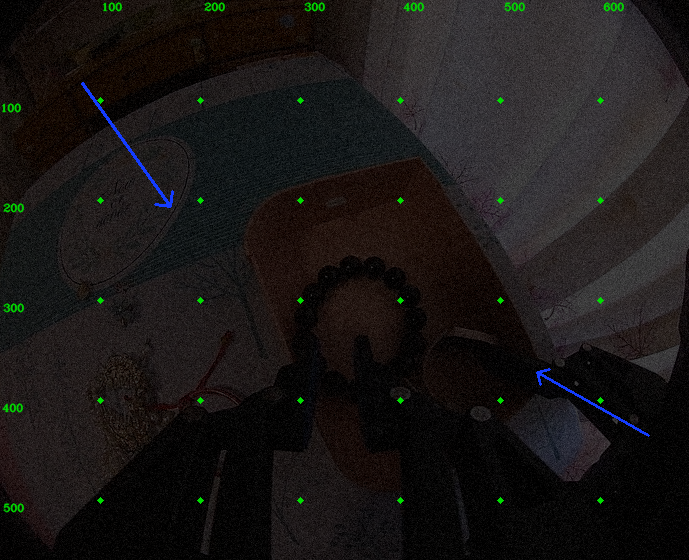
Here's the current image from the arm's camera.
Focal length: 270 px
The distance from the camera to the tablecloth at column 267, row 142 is 238 mm.
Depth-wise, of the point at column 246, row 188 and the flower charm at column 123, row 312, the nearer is the flower charm at column 123, row 312.
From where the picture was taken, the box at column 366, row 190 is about 182 mm away.
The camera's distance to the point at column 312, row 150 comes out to 235 mm.
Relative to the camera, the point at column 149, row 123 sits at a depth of 260 mm.
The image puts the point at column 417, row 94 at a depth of 419 mm.
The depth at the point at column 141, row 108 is 282 mm.
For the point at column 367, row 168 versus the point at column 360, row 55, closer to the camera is the point at column 367, row 168.
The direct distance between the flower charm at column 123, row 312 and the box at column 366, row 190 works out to 213 mm.
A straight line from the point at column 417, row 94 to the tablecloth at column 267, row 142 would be 364 mm long.
